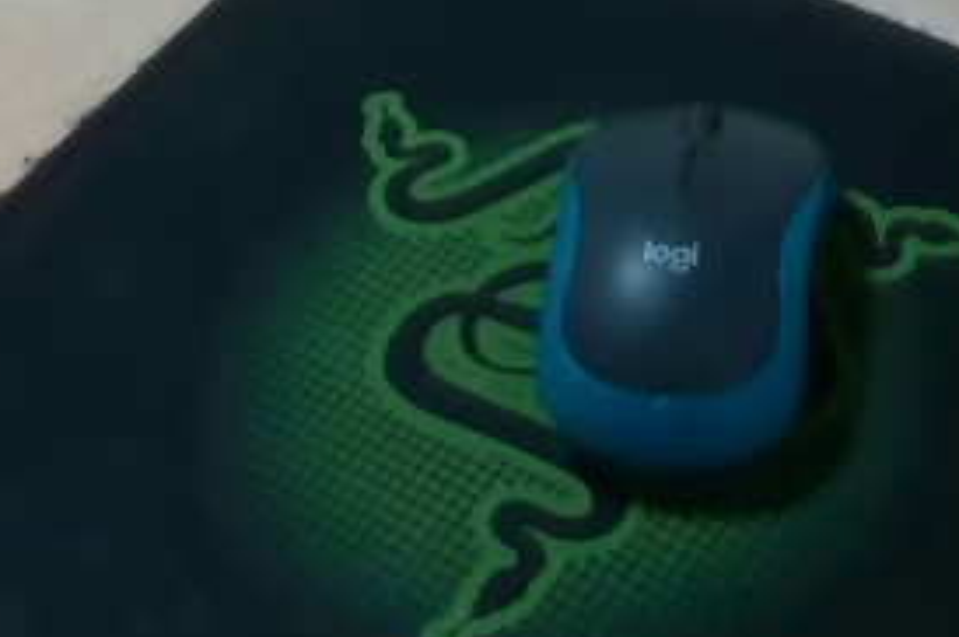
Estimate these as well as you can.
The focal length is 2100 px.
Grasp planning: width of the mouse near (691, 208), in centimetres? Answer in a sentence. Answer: In reality, the mouse near (691, 208) is 5.3 cm wide.
